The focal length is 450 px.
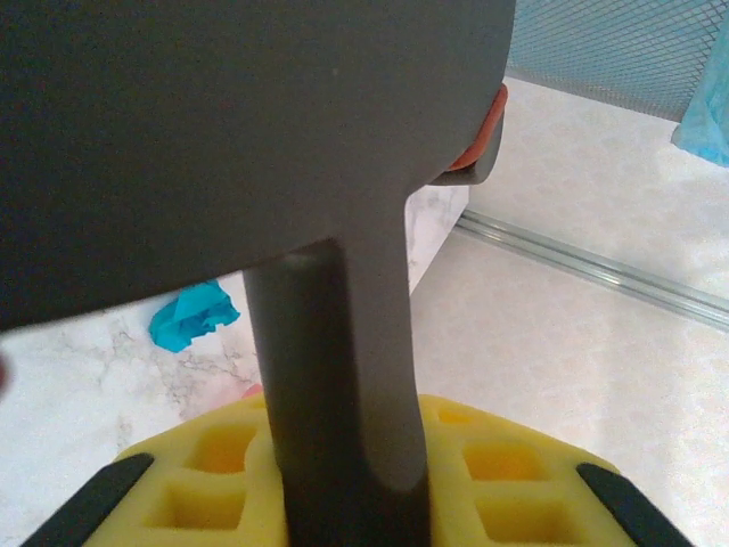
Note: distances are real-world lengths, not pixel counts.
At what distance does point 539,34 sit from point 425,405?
24.2 centimetres

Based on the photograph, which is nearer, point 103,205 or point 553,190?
point 103,205

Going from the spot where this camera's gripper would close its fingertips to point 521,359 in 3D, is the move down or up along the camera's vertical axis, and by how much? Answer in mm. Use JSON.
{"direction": "down", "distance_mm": 111}

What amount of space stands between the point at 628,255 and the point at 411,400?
763mm

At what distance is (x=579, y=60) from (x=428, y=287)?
585 millimetres

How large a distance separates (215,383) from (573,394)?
53.8cm

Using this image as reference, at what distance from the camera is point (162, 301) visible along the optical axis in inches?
11.30

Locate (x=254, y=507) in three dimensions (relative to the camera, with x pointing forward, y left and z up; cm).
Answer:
(5.6, 1.4, -3.0)

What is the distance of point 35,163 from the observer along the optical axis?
31mm

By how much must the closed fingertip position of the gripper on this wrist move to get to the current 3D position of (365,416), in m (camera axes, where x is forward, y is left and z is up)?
(-0.038, 0.001, 0.011)

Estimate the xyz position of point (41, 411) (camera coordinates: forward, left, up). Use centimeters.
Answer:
(24.6, 17.9, -7.8)

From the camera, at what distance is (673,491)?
1.908 feet

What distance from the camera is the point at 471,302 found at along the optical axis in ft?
2.563

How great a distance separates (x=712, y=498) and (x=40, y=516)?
28.69 inches

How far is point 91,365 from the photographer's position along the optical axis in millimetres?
262

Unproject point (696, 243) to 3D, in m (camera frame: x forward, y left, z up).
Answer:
(0.612, -0.463, 0.039)

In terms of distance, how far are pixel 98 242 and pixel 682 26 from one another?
0.831 feet

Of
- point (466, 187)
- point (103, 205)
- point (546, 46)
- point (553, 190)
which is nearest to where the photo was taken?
point (103, 205)

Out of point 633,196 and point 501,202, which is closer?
point 633,196

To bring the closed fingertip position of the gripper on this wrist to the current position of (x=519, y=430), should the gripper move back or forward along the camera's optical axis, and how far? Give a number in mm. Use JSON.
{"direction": "back", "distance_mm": 21}

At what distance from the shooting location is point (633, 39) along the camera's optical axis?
214mm

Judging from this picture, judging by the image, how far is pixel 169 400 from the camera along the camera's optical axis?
0.333m

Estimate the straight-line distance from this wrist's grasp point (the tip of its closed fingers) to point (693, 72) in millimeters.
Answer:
228

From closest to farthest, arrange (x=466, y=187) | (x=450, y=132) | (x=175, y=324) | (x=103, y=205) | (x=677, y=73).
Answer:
(x=103, y=205)
(x=450, y=132)
(x=677, y=73)
(x=175, y=324)
(x=466, y=187)

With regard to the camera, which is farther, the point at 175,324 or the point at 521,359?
the point at 521,359

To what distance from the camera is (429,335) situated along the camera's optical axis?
76.2 centimetres

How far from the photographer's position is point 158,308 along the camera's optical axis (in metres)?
0.288
